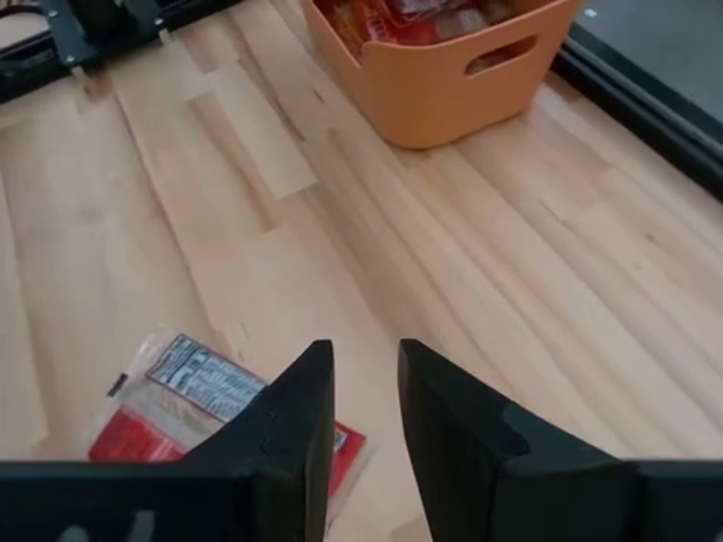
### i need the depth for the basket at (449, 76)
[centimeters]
In this image, the depth of the basket at (449, 76) is roughly 35.8 cm.

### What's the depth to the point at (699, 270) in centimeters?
The depth of the point at (699, 270) is 36.8 cm.

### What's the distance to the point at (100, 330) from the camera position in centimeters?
Relative to the camera, the point at (100, 330) sits at a depth of 37.0 cm.

